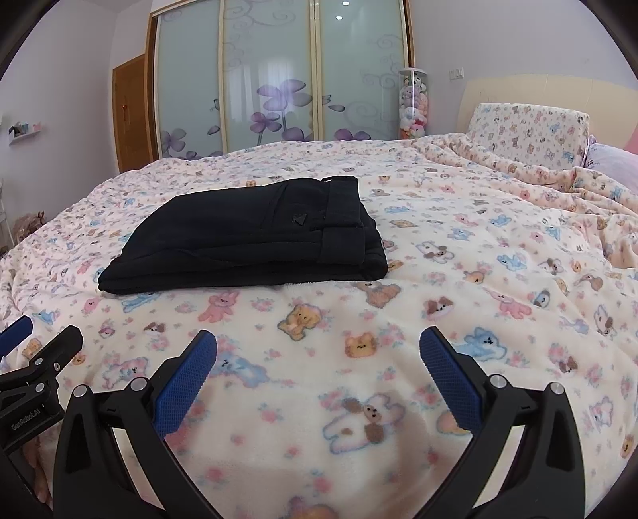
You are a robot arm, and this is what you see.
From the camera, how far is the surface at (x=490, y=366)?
4.8 in
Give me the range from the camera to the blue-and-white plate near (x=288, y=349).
not in frame
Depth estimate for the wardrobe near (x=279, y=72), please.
66.1 in
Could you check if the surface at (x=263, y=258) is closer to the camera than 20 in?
yes
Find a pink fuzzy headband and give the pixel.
not in this picture
